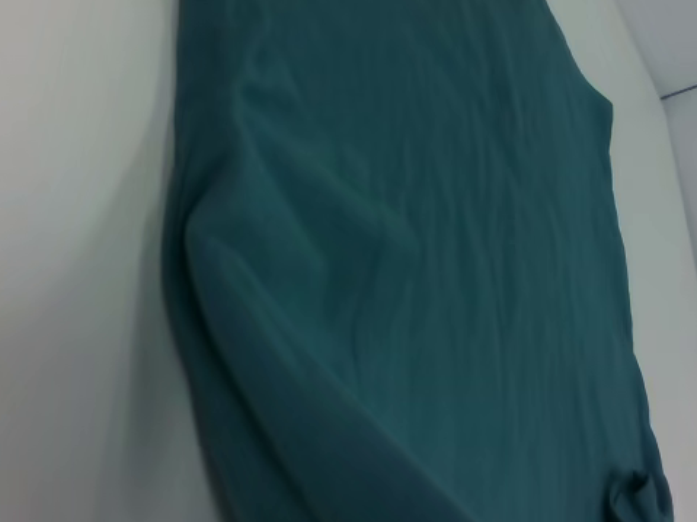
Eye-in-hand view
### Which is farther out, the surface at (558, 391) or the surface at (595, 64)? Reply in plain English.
The surface at (595, 64) is farther.

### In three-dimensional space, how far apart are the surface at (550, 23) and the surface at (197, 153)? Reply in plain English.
I get 20.9 inches.

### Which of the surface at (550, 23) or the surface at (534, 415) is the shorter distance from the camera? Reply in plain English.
The surface at (534, 415), by the look of it.

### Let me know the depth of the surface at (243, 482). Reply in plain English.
The surface at (243, 482) sits about 9.3 inches away.

